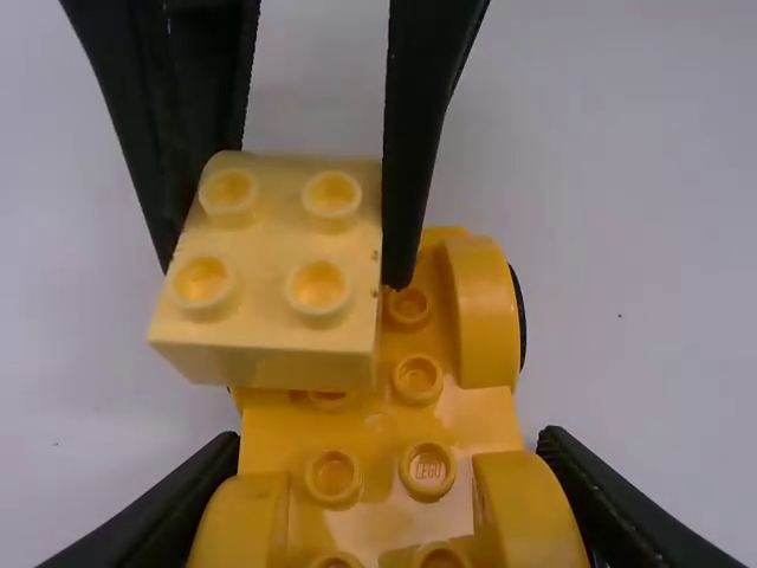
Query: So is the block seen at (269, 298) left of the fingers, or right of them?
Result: left
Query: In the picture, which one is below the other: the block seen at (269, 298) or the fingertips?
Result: the fingertips
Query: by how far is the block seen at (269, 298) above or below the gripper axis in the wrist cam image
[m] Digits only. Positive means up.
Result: +0.041
